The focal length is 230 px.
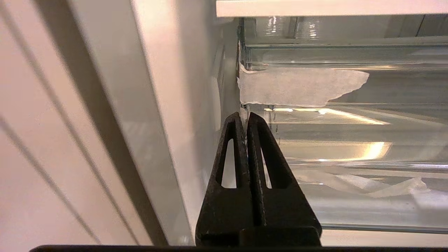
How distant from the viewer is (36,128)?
6.64 inches
